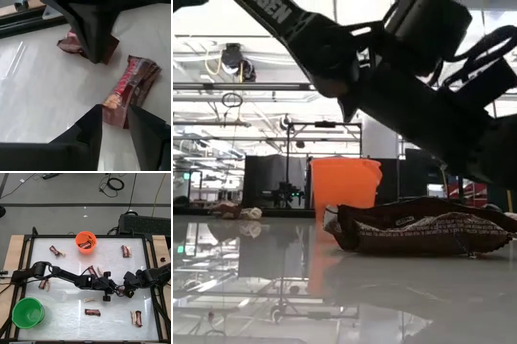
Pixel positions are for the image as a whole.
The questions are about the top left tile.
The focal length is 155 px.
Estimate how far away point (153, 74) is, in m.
0.17
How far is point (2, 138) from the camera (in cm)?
18.8
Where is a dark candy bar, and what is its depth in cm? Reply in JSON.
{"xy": [131, 88], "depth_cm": 15.2}
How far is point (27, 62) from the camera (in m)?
0.26
